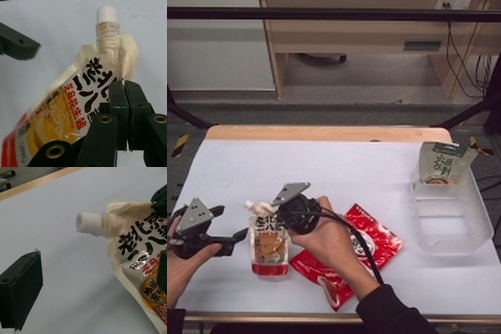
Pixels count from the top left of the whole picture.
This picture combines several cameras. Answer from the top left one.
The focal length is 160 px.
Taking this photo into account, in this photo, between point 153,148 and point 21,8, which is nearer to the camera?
point 153,148

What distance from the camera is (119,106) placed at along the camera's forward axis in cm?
7.5

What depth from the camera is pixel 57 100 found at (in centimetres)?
13.8

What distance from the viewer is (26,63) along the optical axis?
0.801 feet

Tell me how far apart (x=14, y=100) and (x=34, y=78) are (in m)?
0.04

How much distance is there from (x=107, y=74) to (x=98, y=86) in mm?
11

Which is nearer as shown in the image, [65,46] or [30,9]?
[65,46]

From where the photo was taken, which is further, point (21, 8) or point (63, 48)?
point (21, 8)

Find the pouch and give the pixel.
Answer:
(75, 106)

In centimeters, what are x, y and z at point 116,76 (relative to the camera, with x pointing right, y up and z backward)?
(2.1, 0.5, -10.1)

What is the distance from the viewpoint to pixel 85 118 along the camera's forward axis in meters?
0.10

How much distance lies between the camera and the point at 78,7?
1.017 feet

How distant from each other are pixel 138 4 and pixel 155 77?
180 mm

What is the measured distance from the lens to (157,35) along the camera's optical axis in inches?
10.40

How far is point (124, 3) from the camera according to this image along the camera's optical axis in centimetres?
31.4

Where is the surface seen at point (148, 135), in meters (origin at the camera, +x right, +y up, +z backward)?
(0.028, -0.022, -0.064)

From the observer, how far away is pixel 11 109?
20.7 cm

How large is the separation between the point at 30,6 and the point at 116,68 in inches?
10.95
